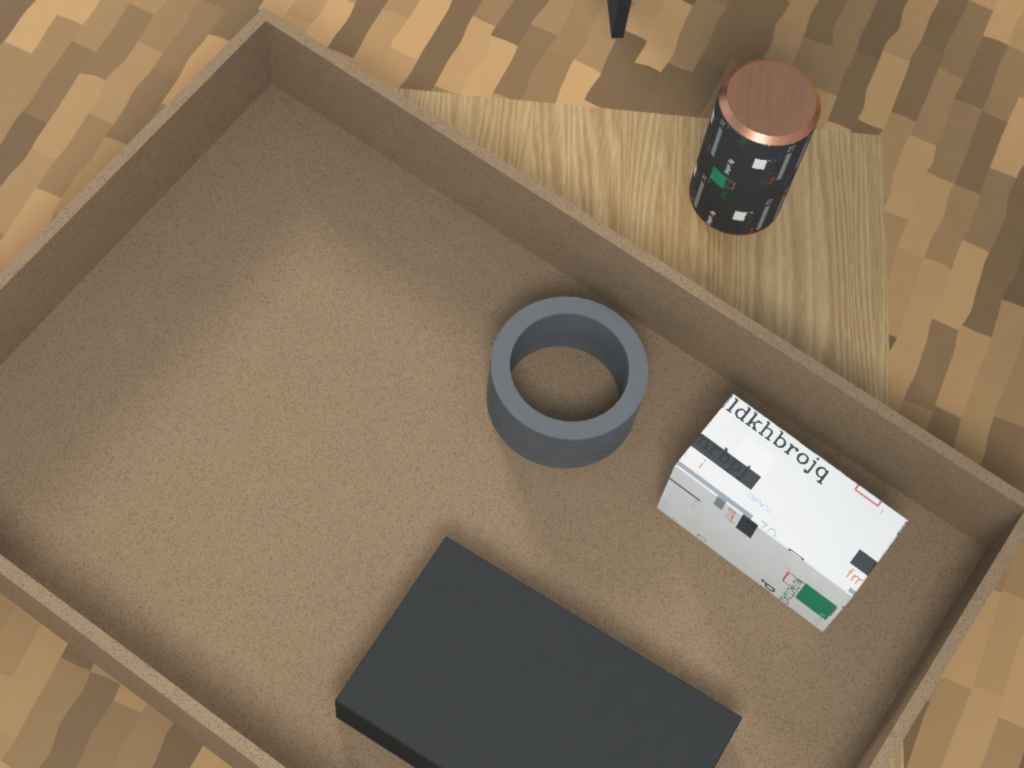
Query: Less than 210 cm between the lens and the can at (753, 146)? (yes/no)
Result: yes
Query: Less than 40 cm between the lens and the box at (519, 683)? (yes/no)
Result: no
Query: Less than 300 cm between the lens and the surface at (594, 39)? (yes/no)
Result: yes
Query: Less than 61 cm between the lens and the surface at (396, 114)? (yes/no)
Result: no
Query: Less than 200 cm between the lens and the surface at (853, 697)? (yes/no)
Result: yes
